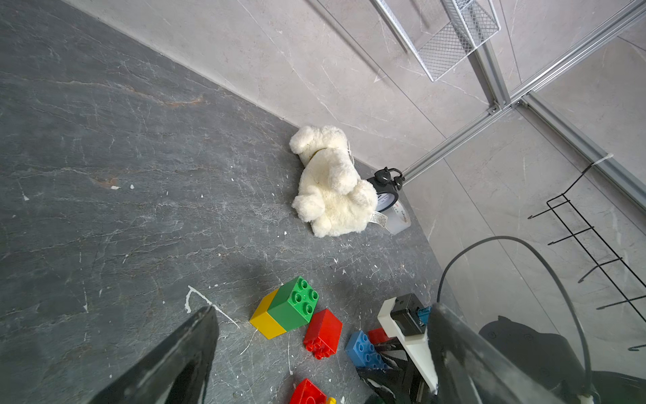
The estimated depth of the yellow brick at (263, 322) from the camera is 25.3 cm.
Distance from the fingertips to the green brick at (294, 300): 14.0 cm.
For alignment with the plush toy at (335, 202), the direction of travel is right.
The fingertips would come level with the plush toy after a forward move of 29.4 cm.
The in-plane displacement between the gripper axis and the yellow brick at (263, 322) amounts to 6.6 cm to the left and 14.6 cm down.
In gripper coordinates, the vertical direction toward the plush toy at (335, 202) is down.
